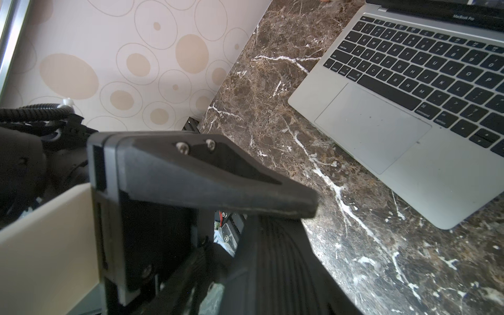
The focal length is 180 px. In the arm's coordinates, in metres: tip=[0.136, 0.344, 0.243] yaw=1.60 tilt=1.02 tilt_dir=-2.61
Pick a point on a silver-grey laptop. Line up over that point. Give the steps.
Silver-grey laptop: pixel (401, 92)
Spot straight below the gripper: (346, 241)
Gap right in the image ~ 0.109 m
Gap up in the image ~ 0.190 m
Image right, in the arm's axes = (cos(yaw), sin(yaw)) = (cos(1.60), sin(1.60)) = (-0.029, 1.000)
Image up, in the arm's axes = (-sin(yaw), cos(yaw)) = (-1.000, -0.029)
Move = gap right * image right + gap up * image up = 0.109 * (-0.029, 1.000) + 0.190 * (-1.000, -0.029) = (-0.193, 0.103) m
Goal = tip + move = (0.136, 0.344) + (-0.193, 0.103) = (-0.057, 0.447) m
Distance to move = sqrt((-0.193)**2 + 0.103**2) = 0.219 m
Already lined up (within 0.02 m)? 0.219 >= 0.02, so no
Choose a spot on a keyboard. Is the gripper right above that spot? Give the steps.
Keyboard: pixel (438, 73)
Spot straight below the gripper: (346, 241)
Gap right in the image ~ 0.150 m
Gap up in the image ~ 0.199 m
Image right, in the arm's axes = (cos(yaw), sin(yaw)) = (cos(1.60), sin(1.60)) = (-0.029, 1.000)
Image up, in the arm's axes = (-sin(yaw), cos(yaw)) = (-1.000, -0.029)
Move = gap right * image right + gap up * image up = 0.150 * (-0.029, 1.000) + 0.199 * (-1.000, -0.029) = (-0.203, 0.144) m
Goal = tip + move = (0.136, 0.344) + (-0.203, 0.144) = (-0.067, 0.488) m
Distance to move = sqrt((-0.203)**2 + 0.144**2) = 0.249 m
Lined up (within 0.02 m)? 0.249 >= 0.02, so no
